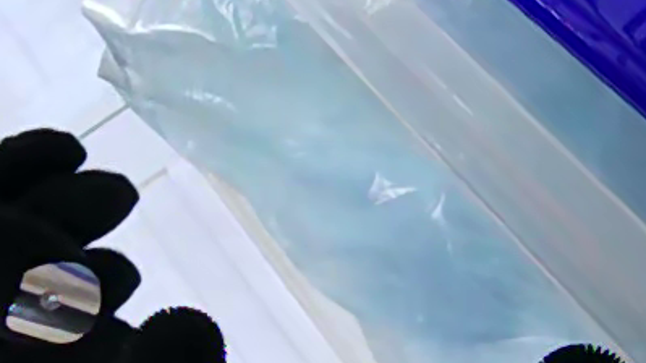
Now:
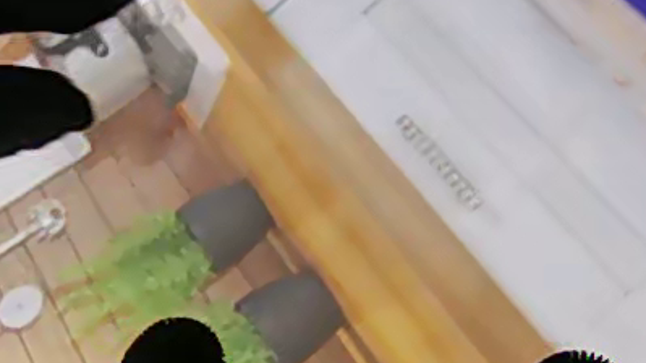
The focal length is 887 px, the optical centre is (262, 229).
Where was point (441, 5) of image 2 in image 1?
[212, 199]
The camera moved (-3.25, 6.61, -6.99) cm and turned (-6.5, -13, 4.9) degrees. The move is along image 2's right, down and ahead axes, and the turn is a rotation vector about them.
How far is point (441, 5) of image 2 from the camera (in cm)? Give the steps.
Match in image 1: (212, 199)
Lens distortion: small
Corrected for the turn = (212, 199) rotated by (6.5, 13, -4.9) degrees = (408, 92)
Disparity in y = 92 - 5 = 87 px
Pixels from centre = 92 - 229 = -137 px
Depth = (focal length * move down - pixels from centre * move ahead) / disparity = (887 * 6.61 - (-137) * (-6.99)) / 87 = (5863.07 - 957.63) / 87 = 4905.44 / 87 = 56.4 cm
